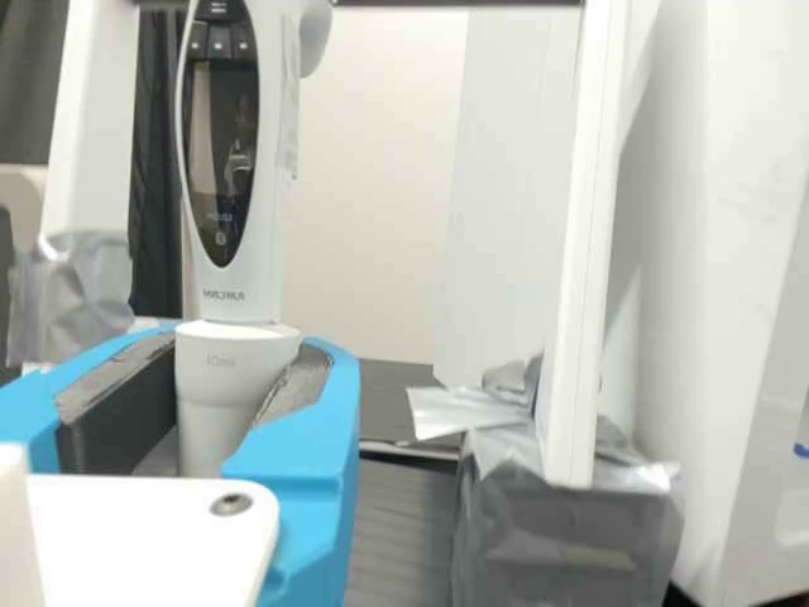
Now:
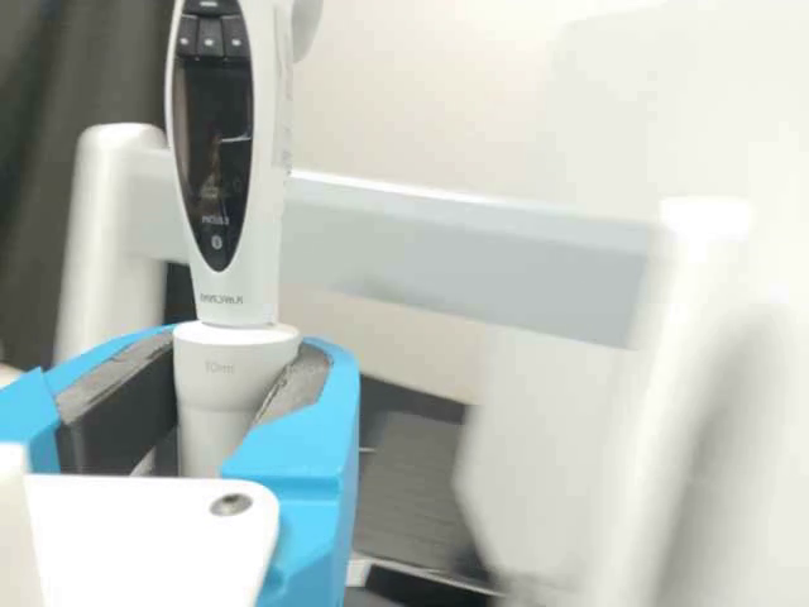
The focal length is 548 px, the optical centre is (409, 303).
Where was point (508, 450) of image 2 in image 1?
[474, 298]
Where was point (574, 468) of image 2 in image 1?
[538, 248]
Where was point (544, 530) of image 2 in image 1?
[515, 329]
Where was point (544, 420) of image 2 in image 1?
[506, 238]
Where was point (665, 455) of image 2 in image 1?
[618, 72]
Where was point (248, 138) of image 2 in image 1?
moved
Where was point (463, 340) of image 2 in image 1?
[414, 324]
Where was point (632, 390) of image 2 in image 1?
[586, 25]
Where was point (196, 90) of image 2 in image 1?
moved
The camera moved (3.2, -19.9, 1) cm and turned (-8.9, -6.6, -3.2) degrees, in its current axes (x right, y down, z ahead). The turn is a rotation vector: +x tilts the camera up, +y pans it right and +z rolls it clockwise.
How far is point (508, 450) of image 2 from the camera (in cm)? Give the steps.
In image 1: (474, 298)
Lens distortion: small
Corrected for the turn = (474, 298) rotated by (8.9, 6.6, 3.2) degrees = (543, 217)
Shift in y = 217 − 450 = -233 px
Pixels from centre = 217 − 303 = -86 px
Depth = (focal length × move down − pixels from centre × move ahead) / shift = (548 × (-19.9) − (-86) × 1) / (-233) = (-10905.2 − (-86)) / (-233) = -10819.2 / (-233) = 46.4 cm
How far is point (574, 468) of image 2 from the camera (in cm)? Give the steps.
In image 1: (538, 248)
Lens distortion: small
Corrected for the turn = (538, 248) rotated by (8.9, 6.6, 3.2) degrees = (617, 166)
Shift in y = 166 − 468 = -302 px
Pixels from centre = 166 − 303 = -137 px
Depth = (focal length × move down − pixels from centre × move ahead) / shift = (548 × (-19.9) − (-137) × 1) / (-302) = (-10905.2 − (-137)) / (-302) = -10768.2 / (-302) = 35.7 cm
